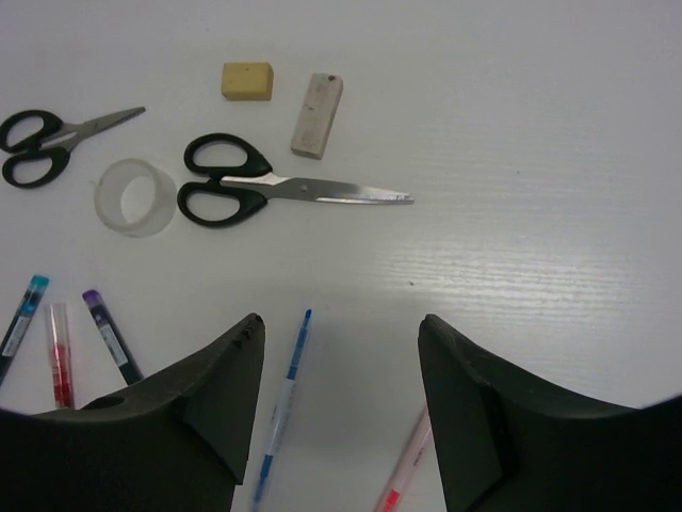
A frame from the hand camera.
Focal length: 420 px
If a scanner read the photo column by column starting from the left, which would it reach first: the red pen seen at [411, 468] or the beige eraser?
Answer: the beige eraser
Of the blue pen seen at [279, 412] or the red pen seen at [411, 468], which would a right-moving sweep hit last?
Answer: the red pen
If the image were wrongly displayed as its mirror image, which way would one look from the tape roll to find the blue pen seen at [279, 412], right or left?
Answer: left
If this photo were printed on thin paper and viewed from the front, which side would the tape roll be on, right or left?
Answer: left
